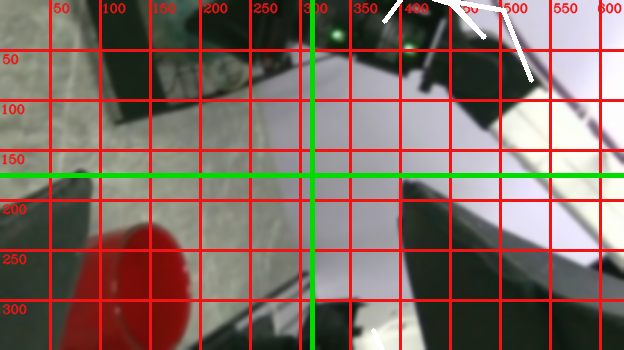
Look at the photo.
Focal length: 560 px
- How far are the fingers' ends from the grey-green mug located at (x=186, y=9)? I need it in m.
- Distance is 0.376 m.
